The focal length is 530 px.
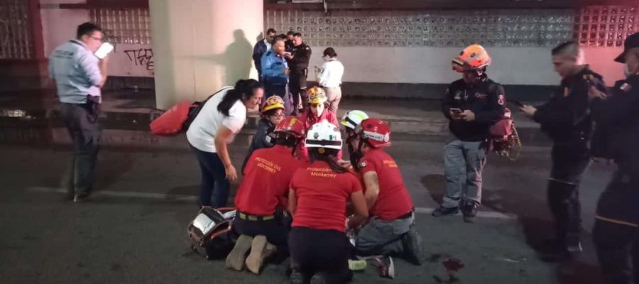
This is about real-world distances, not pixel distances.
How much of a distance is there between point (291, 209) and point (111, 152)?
530cm

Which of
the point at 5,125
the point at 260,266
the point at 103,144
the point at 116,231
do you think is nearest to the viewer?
the point at 260,266

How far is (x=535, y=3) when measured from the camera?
12.2 m

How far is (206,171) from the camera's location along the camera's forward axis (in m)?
5.27

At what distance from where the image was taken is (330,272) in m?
3.82

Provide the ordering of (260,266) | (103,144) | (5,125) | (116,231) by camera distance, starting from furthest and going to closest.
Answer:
(5,125)
(103,144)
(116,231)
(260,266)

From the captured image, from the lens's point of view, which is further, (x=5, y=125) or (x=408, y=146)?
(x=5, y=125)

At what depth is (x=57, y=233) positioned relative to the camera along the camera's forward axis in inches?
199

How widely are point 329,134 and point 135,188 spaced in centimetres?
367

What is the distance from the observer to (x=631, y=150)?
318 cm

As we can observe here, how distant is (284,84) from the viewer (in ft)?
32.3

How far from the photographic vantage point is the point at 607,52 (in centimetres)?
1220

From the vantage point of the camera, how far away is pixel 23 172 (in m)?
7.17

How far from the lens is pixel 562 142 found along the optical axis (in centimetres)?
438

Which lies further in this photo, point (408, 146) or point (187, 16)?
point (187, 16)

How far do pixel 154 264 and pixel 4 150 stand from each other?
18.1ft

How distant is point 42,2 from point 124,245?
39.6 ft

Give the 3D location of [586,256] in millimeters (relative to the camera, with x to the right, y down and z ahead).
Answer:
(2300, 989, 4551)

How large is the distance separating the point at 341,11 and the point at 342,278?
10066mm

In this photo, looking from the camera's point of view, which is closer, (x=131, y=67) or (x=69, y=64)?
(x=69, y=64)

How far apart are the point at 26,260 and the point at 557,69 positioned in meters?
4.70

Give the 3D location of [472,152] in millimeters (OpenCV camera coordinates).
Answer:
(1531, 103, 5277)

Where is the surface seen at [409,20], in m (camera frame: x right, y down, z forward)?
(2.19, -2.97, 12.88)
